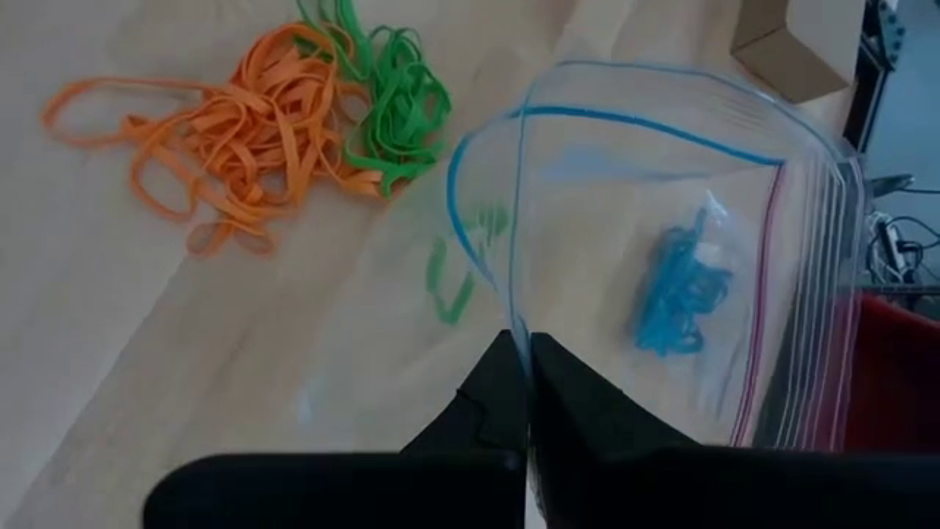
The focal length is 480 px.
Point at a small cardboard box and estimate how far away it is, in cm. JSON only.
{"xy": [795, 44], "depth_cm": 42.1}
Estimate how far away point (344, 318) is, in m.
0.284
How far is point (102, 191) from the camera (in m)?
0.235
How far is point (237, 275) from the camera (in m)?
0.260
